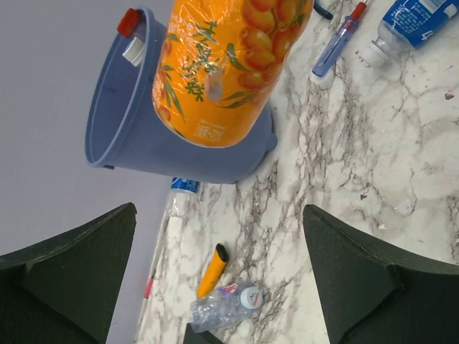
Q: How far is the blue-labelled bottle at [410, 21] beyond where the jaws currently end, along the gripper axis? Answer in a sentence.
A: Only counting the approach direction, the blue-labelled bottle at [410, 21] is forward of the fingertip plane by 26.8 cm.
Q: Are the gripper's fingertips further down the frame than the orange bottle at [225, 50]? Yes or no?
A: Yes.
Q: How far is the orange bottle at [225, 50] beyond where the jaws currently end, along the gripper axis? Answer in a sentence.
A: Only counting the approach direction, the orange bottle at [225, 50] is forward of the fingertip plane by 3.2 cm.
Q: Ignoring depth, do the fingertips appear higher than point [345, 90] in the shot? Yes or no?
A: No.
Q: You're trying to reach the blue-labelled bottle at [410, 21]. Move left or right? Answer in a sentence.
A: From the hand's current position, the blue-labelled bottle at [410, 21] is to the right.
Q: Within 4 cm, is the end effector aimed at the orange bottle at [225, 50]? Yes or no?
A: no
